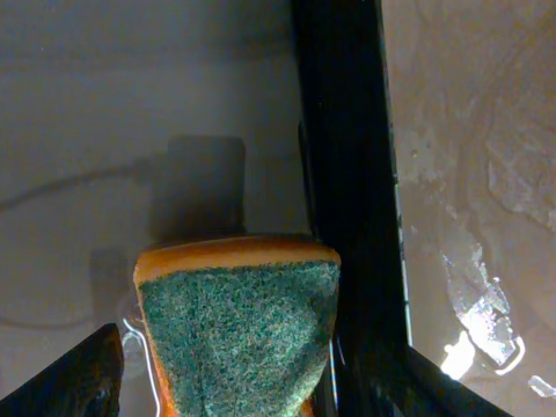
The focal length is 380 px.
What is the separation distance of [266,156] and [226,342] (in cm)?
5.6

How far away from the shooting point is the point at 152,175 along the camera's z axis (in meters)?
0.110

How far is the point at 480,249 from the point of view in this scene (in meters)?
0.137

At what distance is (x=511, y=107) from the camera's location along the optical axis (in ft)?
0.439

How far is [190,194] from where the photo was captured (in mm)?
113

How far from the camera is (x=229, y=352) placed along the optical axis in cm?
8.8

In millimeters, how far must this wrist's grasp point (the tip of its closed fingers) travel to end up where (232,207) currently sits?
40

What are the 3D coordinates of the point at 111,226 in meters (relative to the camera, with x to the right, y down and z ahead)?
(-0.050, 0.005, 0.109)

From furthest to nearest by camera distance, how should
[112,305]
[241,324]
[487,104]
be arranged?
[487,104] → [112,305] → [241,324]

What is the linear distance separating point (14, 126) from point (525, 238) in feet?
0.557

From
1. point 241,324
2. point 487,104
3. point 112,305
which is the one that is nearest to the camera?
point 241,324

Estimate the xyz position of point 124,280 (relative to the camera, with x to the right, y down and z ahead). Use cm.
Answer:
(-4.7, 2.2, 11.1)

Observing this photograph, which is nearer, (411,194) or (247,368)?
(247,368)

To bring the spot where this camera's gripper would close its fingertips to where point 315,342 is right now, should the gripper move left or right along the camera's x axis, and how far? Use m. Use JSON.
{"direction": "right", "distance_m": 0.019}

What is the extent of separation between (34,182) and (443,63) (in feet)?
0.436

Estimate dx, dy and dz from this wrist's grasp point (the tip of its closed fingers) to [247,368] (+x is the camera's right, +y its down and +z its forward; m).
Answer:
(0.002, 0.005, -0.005)

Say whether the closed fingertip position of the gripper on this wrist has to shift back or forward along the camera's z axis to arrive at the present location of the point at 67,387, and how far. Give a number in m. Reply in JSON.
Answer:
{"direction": "back", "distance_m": 0.032}

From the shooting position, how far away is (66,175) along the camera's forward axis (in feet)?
0.343

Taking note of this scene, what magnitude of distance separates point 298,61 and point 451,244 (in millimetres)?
80

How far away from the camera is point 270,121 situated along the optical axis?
0.116 meters

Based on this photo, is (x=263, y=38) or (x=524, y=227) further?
(x=524, y=227)

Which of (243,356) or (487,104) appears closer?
(243,356)

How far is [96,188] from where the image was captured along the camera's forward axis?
4.20 inches

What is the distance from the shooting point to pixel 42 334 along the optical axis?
0.350 feet

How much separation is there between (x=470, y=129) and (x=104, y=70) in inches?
4.65

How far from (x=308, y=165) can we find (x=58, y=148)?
7.5cm

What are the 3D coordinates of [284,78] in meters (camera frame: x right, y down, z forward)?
(0.002, -0.040, 0.116)
